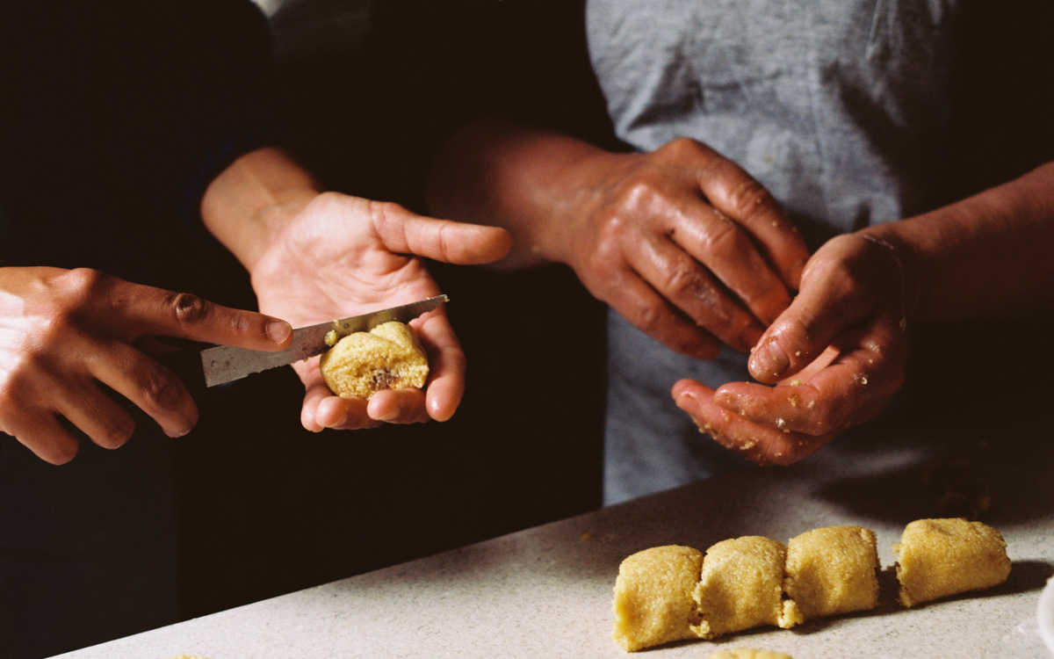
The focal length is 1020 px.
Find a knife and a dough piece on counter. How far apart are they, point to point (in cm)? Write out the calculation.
Knife: at (296, 350), depth ≈ 44.9 cm
Dough piece on counter: at (949, 559), depth ≈ 42.2 cm
Offset in the image plane ≈ 28.9 cm
Depth offset = 44.9 − 42.2 = 2.7 cm
Total distance = √(offset in the image plane² + depth offset²) = √(28.9² + 2.7²) = 29.0 cm
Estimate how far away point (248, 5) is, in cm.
54.6
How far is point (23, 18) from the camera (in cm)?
48.3
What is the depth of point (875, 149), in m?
0.567
